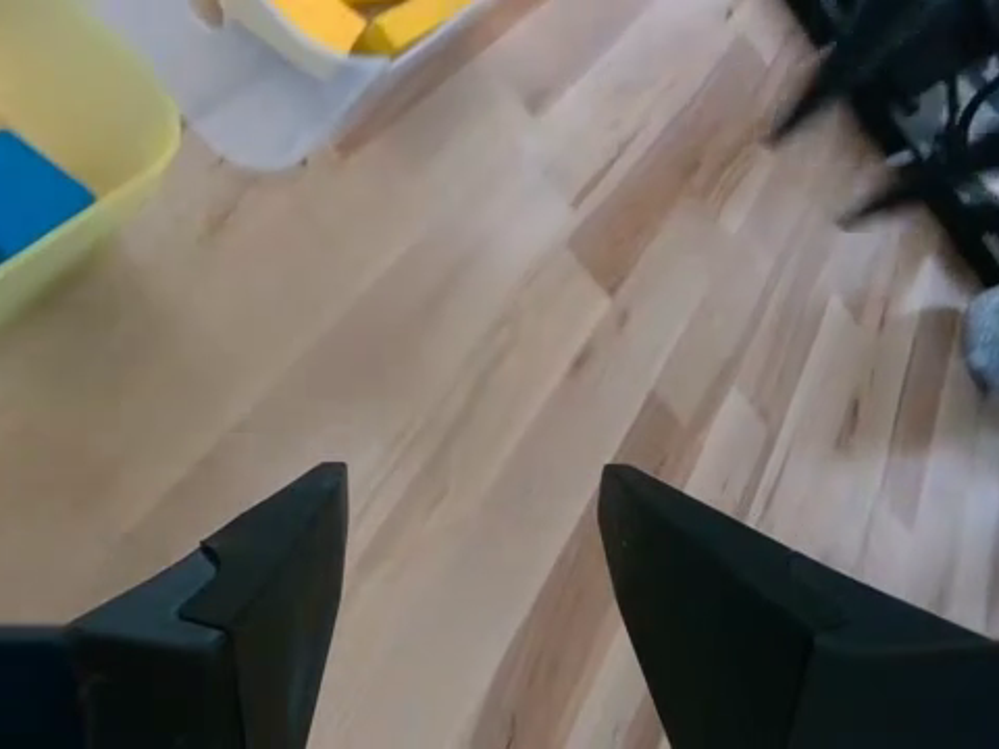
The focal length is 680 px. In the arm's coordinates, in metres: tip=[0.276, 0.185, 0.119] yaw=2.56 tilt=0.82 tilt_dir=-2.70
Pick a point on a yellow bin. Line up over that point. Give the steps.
Yellow bin: pixel (7, 63)
Where the gripper would land: (258, 553)
Offset right in the image ≈ -0.094 m
Offset up in the image ≈ 0.138 m
Image right, in the arm's axes = (cos(yaw), sin(yaw)) = (cos(2.56), sin(2.56)) = (-0.836, 0.549)
Image up, in the arm's axes = (-sin(yaw), cos(yaw)) = (-0.549, -0.836)
Move = offset right * image right + offset up * image up = -0.094 * (-0.836, 0.549) + 0.138 * (-0.549, -0.836) = (0.003, -0.167) m
Goal = tip + move = (0.276, 0.185) + (0.003, -0.167) = (0.279, 0.018) m
Distance to move = sqrt(0.003^2 + (-0.167)^2) = 0.167 m
Already lined up (within 0.02 m)? 0.167 >= 0.02, so no
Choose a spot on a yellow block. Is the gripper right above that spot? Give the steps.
Yellow block: pixel (381, 42)
Where the gripper would land: (258, 553)
Offset right in the image ≈ 0.026 m
Offset up in the image ≈ 0.199 m
Image right, in the arm's axes = (cos(yaw), sin(yaw)) = (cos(2.56), sin(2.56)) = (-0.836, 0.549)
Image up, in the arm's axes = (-sin(yaw), cos(yaw)) = (-0.549, -0.836)
Move = offset right * image right + offset up * image up = 0.026 * (-0.836, 0.549) + 0.199 * (-0.549, -0.836) = (-0.131, -0.152) m
Goal = tip + move = (0.276, 0.185) + (-0.131, -0.152) = (0.145, 0.033) m
Distance to move = sqrt((-0.131)^2 + (-0.152)^2) = 0.201 m
Lined up (within 0.02 m)? 0.201 >= 0.02, so no
